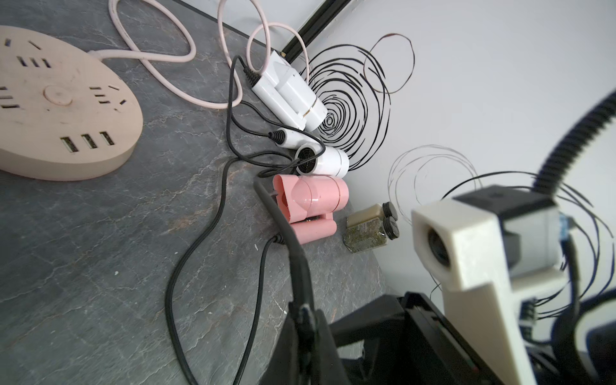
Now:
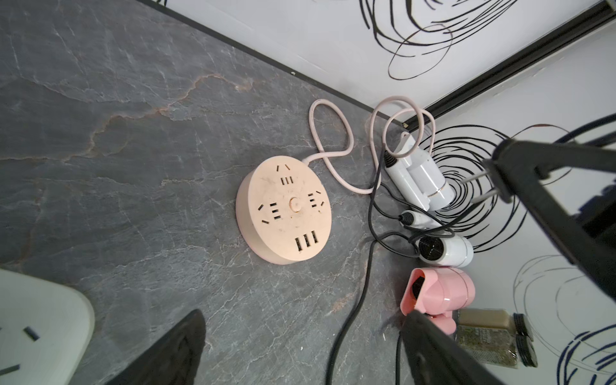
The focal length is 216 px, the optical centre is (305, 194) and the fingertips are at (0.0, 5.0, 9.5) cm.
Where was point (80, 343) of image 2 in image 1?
out of view
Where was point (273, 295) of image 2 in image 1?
[47, 218]
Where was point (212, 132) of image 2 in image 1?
out of view
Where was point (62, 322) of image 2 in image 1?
out of view
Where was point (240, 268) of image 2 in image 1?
out of view
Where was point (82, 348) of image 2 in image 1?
out of view
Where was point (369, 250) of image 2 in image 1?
[231, 168]
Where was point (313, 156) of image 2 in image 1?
[115, 52]
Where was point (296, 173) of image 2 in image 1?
[58, 57]
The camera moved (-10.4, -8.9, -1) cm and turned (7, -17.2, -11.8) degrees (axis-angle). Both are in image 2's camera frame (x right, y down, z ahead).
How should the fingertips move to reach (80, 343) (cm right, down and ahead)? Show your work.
Match in image 1: out of view, so can't triangulate
Depth by eye ≈ 11.1 cm
Right of the camera ≈ -11.6 cm
Down from the camera ≈ 7.2 cm
Offset = (right, down, depth) - fingertips = (-11.6, 7.2, 11.1) - (0.0, 5.0, 9.5) = (-11.6, 2.2, 1.6) cm
Between the fingers? no
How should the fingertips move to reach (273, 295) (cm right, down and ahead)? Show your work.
Match in image 1: (47, 218)
Lens distortion: small
Without the rotation = (47, 218) rotated by (-7, 17.2, 11.8) degrees = (162, 201)
Disparity in x = 162 - 273 = -111 px
Pixels from centre = 162 - 305 = -143 px
Depth = (focal length × move right - pixels from centre × move ahead) / disparity = (216 × (-10.4) - (-143) × (-1)) / (-111) = (-2246.4 - 143) / (-111) = -2389.4 / (-111) = 21.5 cm
Right of the camera ≈ -3.2 cm
Down from the camera ≈ 9.4 cm
Offset = (right, down, depth) - fingertips = (-3.2, 9.4, 21.5) - (0.0, 5.0, 9.5) = (-3.2, 4.4, 12.0) cm
Between the fingers? no
